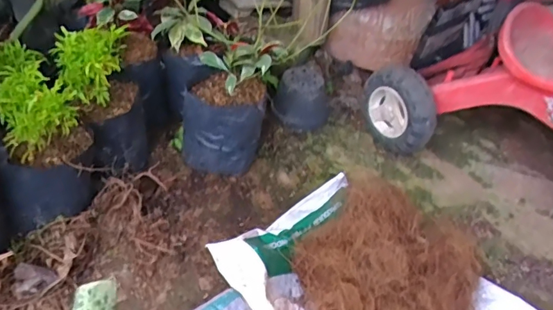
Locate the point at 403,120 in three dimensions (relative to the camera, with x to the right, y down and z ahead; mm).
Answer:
(253, -68, 930)

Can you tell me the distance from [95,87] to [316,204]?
420 millimetres

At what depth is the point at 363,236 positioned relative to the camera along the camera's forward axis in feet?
2.255

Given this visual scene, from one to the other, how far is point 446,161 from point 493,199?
4.74 inches

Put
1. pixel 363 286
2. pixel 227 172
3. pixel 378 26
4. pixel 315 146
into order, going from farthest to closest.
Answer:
pixel 378 26 > pixel 315 146 > pixel 227 172 > pixel 363 286

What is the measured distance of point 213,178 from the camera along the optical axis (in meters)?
0.900

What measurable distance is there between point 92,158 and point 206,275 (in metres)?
0.264

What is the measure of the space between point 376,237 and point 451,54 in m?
0.578

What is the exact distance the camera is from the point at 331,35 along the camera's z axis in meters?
1.282

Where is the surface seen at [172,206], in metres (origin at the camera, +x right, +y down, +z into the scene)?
(-0.185, 0.092, 0.834)

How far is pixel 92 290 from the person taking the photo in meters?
0.270

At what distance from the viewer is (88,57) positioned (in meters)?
0.741

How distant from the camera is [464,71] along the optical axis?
1007 mm

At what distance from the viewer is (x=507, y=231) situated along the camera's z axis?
2.844ft

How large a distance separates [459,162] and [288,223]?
429mm

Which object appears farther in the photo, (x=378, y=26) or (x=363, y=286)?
(x=378, y=26)

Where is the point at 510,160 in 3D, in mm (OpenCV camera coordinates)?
(515, 12, 1030)

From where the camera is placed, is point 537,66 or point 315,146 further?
point 315,146

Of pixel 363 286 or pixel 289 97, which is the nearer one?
pixel 363 286

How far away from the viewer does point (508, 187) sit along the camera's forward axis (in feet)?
3.134

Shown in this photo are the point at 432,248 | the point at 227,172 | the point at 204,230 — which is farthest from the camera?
the point at 227,172

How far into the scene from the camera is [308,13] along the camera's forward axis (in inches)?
44.66

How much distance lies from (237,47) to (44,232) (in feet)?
1.471
